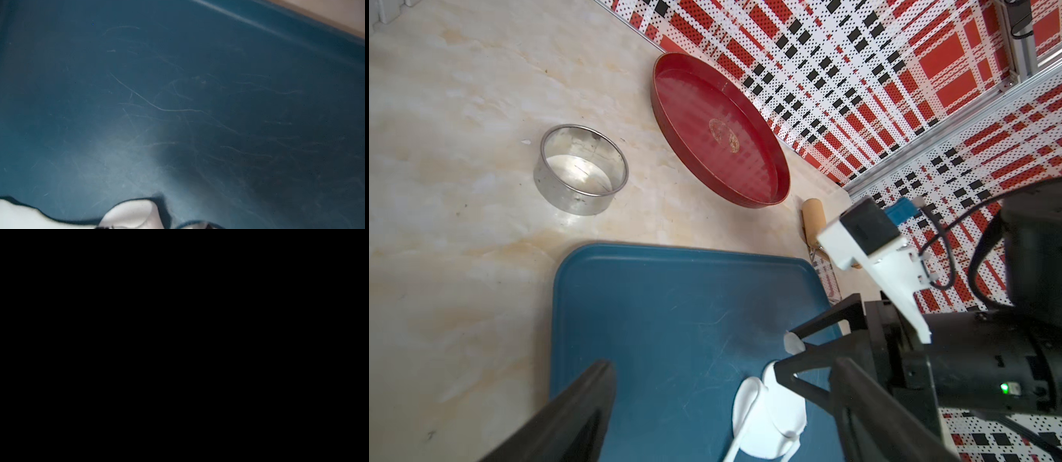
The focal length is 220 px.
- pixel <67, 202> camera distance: 6 in
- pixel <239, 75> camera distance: 5 in
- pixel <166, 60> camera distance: 5 in
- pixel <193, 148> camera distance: 6 in
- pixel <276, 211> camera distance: 6 in
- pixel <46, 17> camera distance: 6 in
